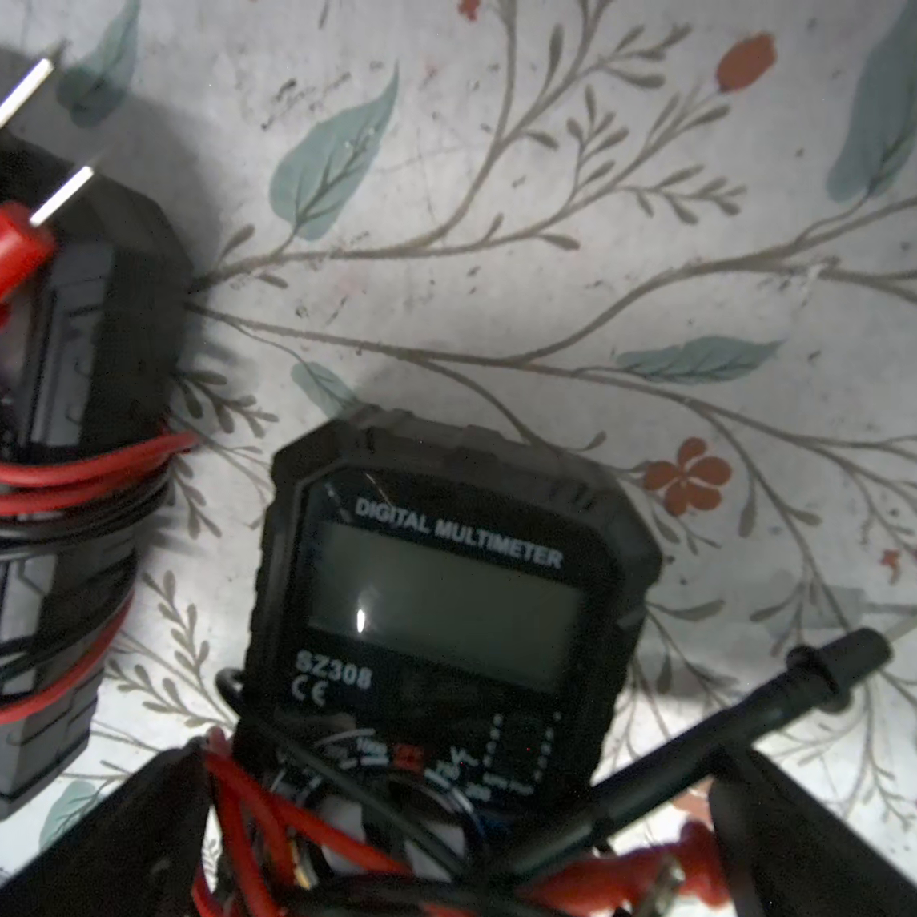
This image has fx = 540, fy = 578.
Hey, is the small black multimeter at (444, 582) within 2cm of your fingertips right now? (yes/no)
No.
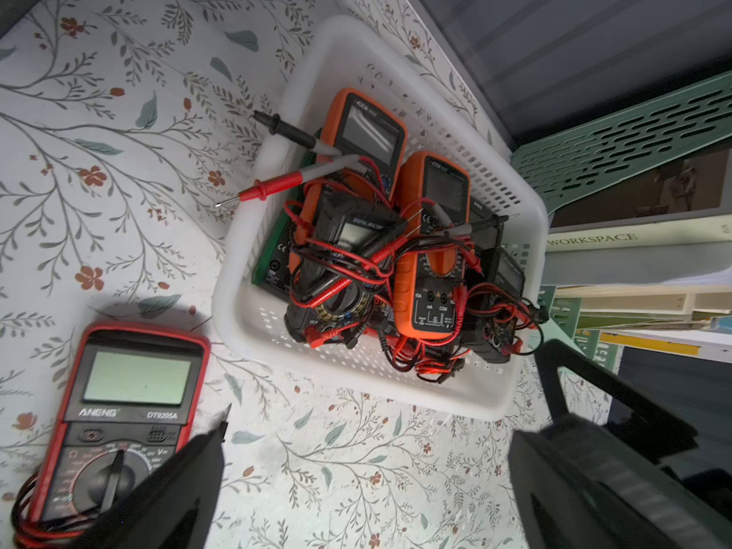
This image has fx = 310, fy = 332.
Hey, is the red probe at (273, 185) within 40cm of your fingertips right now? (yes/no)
Yes.
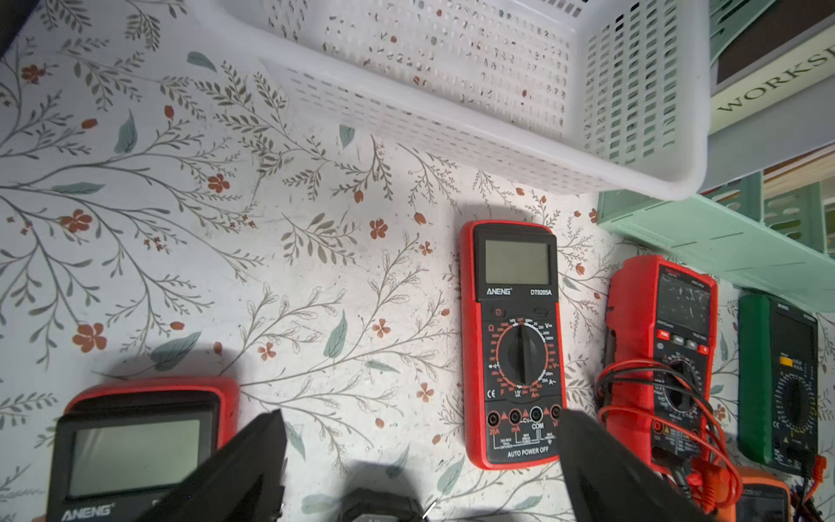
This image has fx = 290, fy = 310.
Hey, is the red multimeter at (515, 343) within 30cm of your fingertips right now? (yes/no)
Yes.
